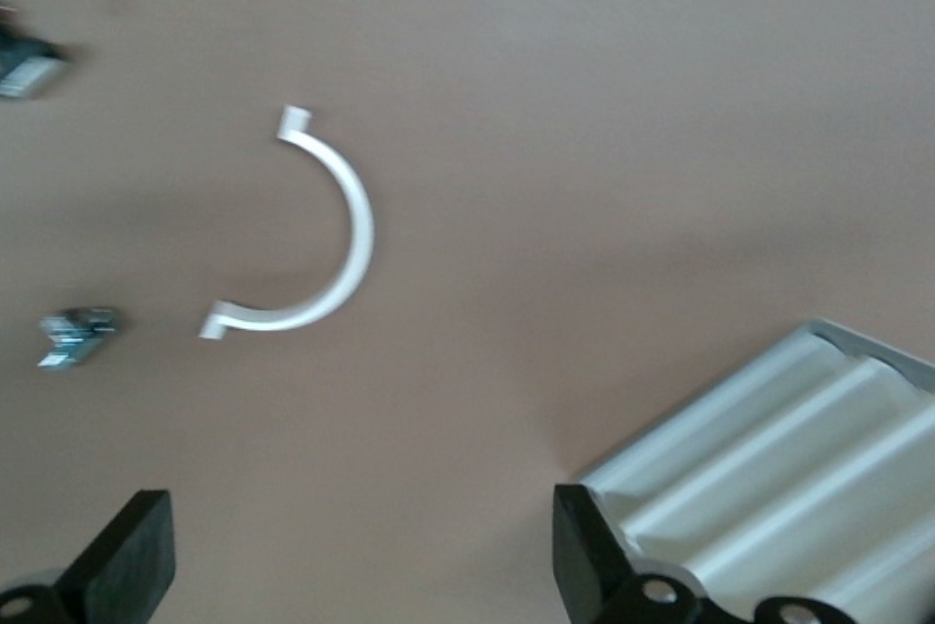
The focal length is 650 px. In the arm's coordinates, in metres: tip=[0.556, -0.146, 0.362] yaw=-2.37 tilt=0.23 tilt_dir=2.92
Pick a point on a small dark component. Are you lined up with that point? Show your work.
Small dark component: at (29, 62)
Spot straight below the gripper: (335, 210)
Error right in the image ≈ -0.205 m
Error up in the image ≈ 0.119 m
Image right, in the arm's axes = (cos(yaw), sin(yaw)) = (cos(-2.37), sin(-2.37)) = (-0.717, -0.697)
Image up, in the arm's axes = (-sin(yaw), cos(yaw)) = (0.697, -0.717)
Move = error right × image right + error up × image up = -0.205 × (-0.717, -0.697) + 0.119 × (0.697, -0.717) = (0.230, 0.058) m
New position = tip + move = (0.556, -0.146) + (0.230, 0.058) = (0.786, -0.088) m
Distance to move = √(0.230² + 0.058²) = 0.237 m
Lined up (within 0.02 m)? 0.237 ≥ 0.02, so no
